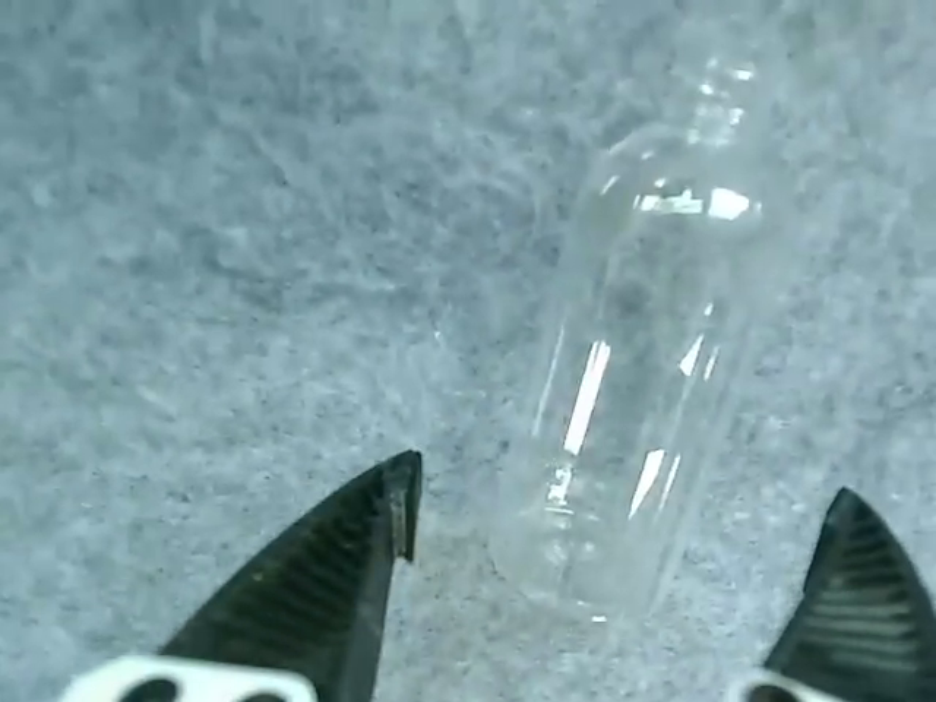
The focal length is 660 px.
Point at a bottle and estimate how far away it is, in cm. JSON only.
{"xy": [674, 247], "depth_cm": 14.7}
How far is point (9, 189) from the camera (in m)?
0.137
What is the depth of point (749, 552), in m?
0.172
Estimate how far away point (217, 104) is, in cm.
13.4
